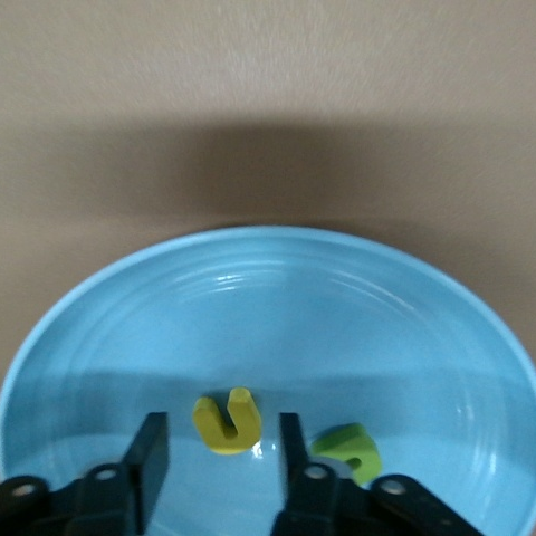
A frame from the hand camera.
To line up with the green arch letter seen at (356, 450), the gripper must shift right.
Counting only the direction the gripper points, the yellow arch letter seen at (226, 422) is ahead of the jaw tips by 0.7 centimeters.
Aligning the fingers with the blue plate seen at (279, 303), as seen in the wrist camera, takes a vertical move of 5.3 centimeters up.
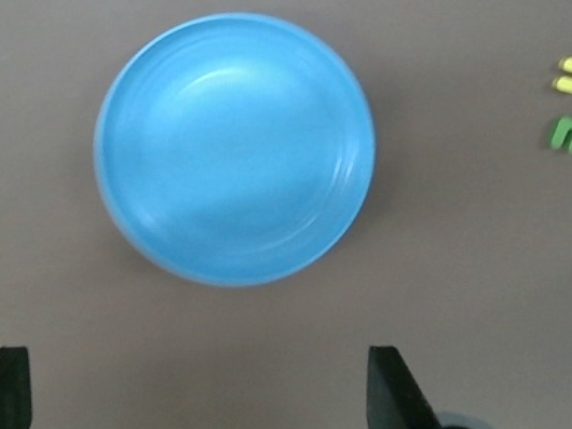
Counting only the direction the gripper points, the blue plate seen at (235, 150) is ahead of the jaw tips by 26.6 centimeters.
Aligning the fingers with the blue plate seen at (235, 150), as seen in the wrist camera, takes a vertical move of 3.3 centimeters up.
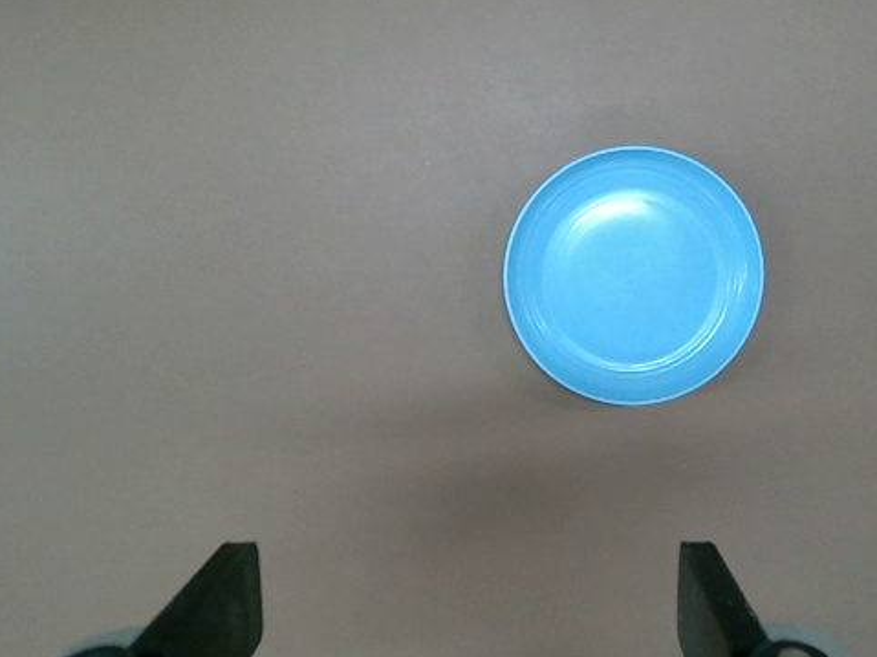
Counting only the direction the gripper points, the blue plate seen at (634, 273) is ahead of the jaw tips by 39.6 centimeters.
Aligning the fingers with the blue plate seen at (634, 273), as seen in the wrist camera, takes a vertical move of 4.0 centimeters up.
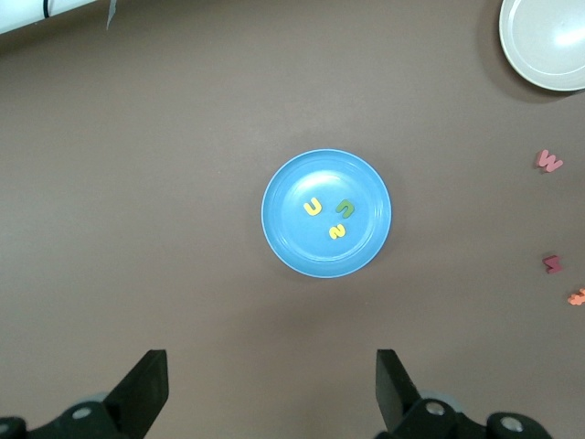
Counting only the direction the gripper points, the blue plate seen at (284, 230) is ahead of the jaw tips by 39.9 centimeters.
Aligning the fingers with the blue plate seen at (284, 230), as seen in the wrist camera, takes a vertical move of 1.7 centimeters up.
